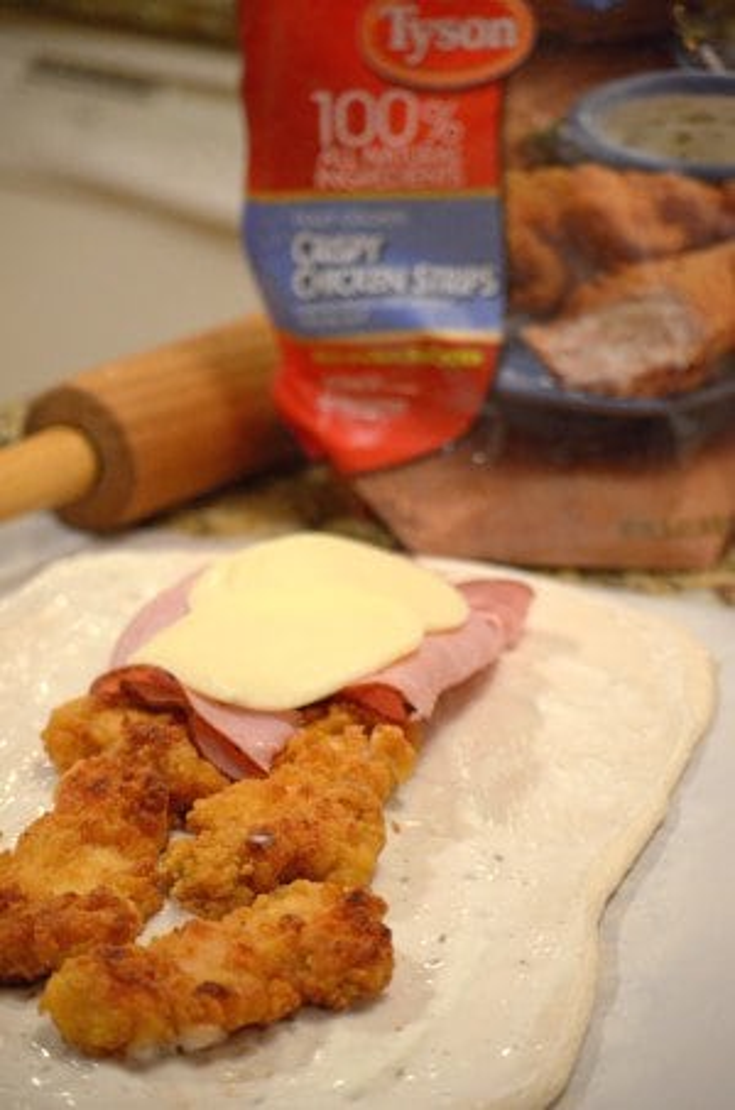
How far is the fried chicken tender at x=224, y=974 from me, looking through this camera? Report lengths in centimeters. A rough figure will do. 70 centimeters.
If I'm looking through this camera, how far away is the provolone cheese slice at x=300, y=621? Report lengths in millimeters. 841 millimeters.
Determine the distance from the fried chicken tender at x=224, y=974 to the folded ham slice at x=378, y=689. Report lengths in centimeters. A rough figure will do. 14 centimeters.
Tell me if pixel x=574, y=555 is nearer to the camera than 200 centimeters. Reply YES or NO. YES.
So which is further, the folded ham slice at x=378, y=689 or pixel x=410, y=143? Pixel x=410, y=143.
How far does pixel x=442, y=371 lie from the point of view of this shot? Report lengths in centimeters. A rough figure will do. 101 centimeters.
